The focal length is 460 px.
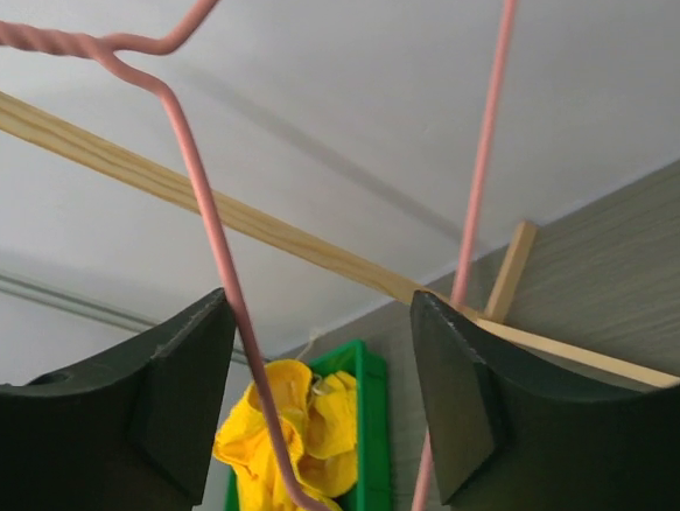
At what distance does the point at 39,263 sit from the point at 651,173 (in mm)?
856

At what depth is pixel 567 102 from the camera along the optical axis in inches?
16.60

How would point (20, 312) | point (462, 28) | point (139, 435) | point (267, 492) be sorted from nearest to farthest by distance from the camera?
point (139, 435), point (462, 28), point (267, 492), point (20, 312)

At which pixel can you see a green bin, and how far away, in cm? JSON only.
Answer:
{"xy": [373, 434], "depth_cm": 60.0}

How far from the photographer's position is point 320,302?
2.578ft

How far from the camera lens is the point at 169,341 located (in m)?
0.097

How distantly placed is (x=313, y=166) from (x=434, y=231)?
0.189 metres

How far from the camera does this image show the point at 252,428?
658 mm

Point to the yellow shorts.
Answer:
(294, 445)

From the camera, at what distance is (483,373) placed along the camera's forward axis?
84mm

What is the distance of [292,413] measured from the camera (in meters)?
0.665

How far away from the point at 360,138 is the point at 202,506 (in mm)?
728

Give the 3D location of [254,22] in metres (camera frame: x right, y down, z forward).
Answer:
(-0.071, -0.193, 0.371)

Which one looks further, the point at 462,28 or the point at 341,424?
the point at 341,424

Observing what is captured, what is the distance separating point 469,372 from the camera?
0.301 feet

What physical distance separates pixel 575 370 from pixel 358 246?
305mm

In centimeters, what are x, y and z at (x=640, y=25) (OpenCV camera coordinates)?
(23.7, -18.2, 35.8)

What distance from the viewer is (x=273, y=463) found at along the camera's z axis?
636 mm

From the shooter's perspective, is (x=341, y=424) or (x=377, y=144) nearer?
(x=377, y=144)
